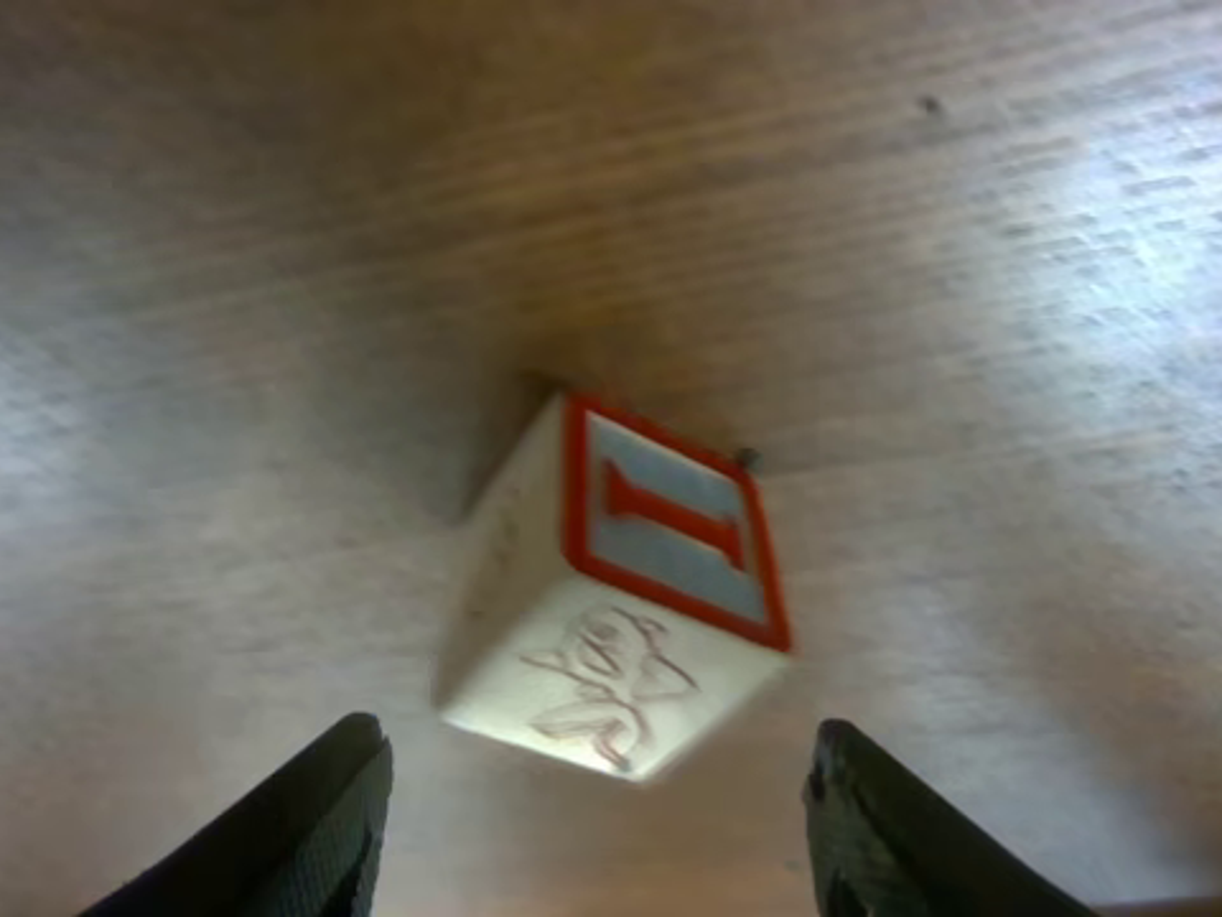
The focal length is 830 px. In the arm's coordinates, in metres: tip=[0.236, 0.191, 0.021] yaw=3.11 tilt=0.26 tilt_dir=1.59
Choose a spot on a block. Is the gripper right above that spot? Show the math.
Block: pixel (619, 640)
Spot straight below the gripper: (591, 751)
Gap right in the image: about 0.003 m
Gap up in the image: about 0.019 m
Image right, in the arm's axes = (cos(yaw), sin(yaw)) = (cos(3.11), sin(3.11)) = (-1.000, 0.032)
Image up, in the arm's axes = (-sin(yaw), cos(yaw)) = (-0.032, -1.000)
Move = gap right * image right + gap up * image up = 0.003 * (-1.000, 0.032) + 0.019 * (-0.032, -1.000) = (-0.004, -0.019) m
Target = tip + move = (0.236, 0.191) + (-0.004, -0.019) = (0.232, 0.172) m
Distance to move = sqrt((-0.004)^2 + (-0.019)^2) = 0.019 m
Lined up (within 0.02 m)? 0.019 < 0.02, so yes
